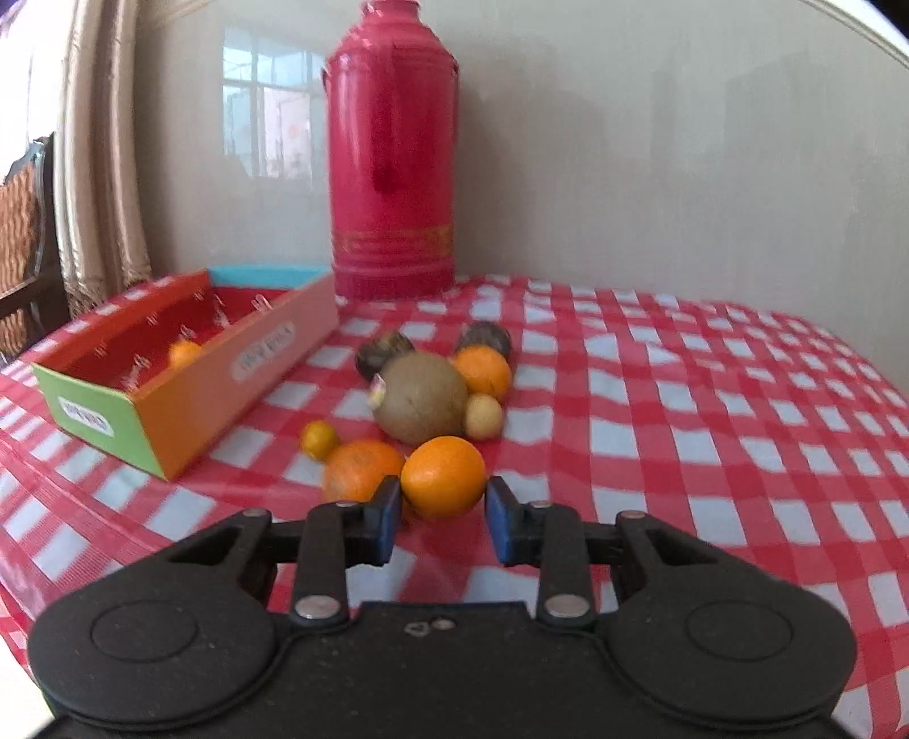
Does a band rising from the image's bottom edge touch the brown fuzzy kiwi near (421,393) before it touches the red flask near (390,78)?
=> yes
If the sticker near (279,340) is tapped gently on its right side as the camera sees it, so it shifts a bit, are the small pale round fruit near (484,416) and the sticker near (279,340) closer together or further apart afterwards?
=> further apart
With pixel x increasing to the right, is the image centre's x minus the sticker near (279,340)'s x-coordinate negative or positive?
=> positive
